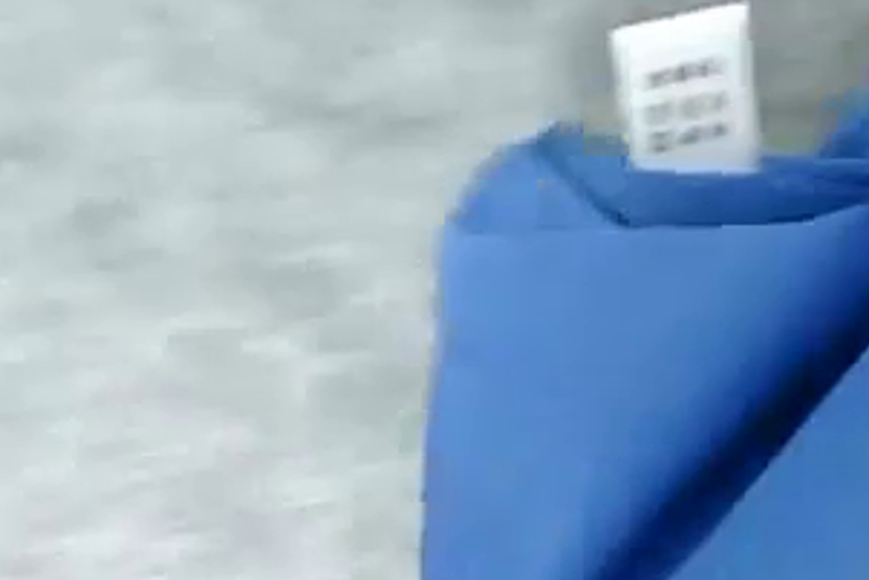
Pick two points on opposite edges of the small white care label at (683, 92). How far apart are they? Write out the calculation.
Physical span ≈ 2.2 cm
Edges: (617, 98), (755, 86)
Apparent span = √((755 − 617)² + (98 − 86)²) = 139 px
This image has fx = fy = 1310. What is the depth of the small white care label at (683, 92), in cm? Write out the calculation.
Distance = focal length × physical span / apparent span = 1310 × 2.2 / 139 = 20.7 cm
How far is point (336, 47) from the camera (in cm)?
21.4
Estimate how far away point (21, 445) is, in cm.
23.7
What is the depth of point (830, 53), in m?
0.213
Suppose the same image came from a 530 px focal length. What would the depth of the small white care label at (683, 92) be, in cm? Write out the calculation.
Distance = focal length × physical span / apparent span = 530 × 2.2 / 139 = 8.4 cm
